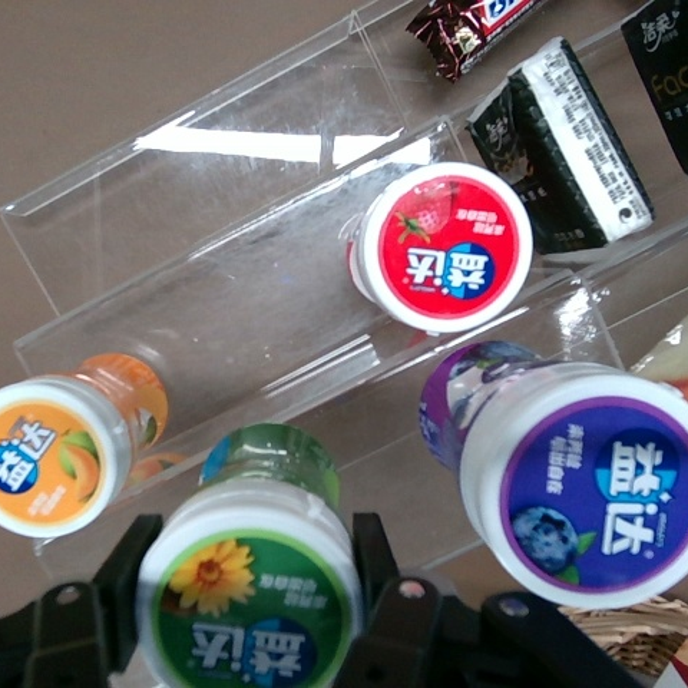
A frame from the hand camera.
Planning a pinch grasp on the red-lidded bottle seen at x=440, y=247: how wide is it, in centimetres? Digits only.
6
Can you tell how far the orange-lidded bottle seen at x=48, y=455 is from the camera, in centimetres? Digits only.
18
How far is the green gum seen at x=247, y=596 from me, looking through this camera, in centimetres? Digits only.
12
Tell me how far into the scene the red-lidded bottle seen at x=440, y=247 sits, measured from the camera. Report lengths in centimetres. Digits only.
18
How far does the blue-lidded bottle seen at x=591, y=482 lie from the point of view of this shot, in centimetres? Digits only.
12
